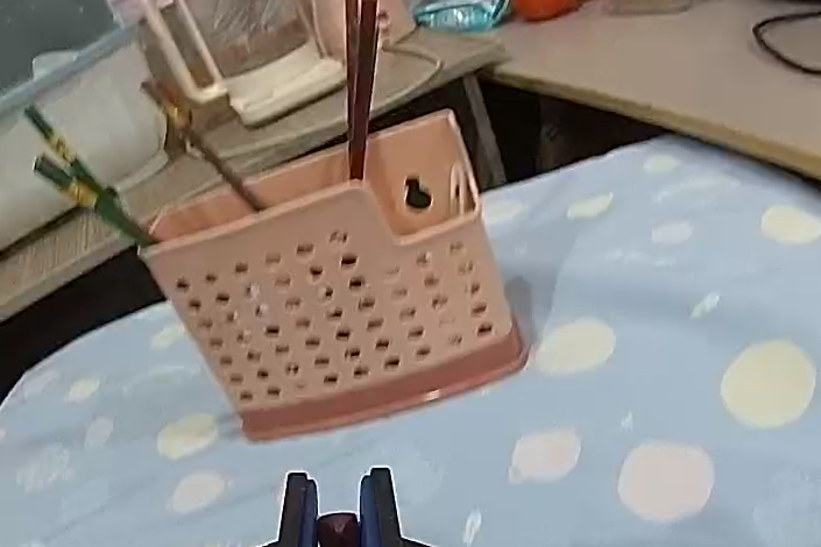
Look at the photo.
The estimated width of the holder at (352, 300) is 180 mm.
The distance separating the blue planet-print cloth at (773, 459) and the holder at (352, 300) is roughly 235 mm.
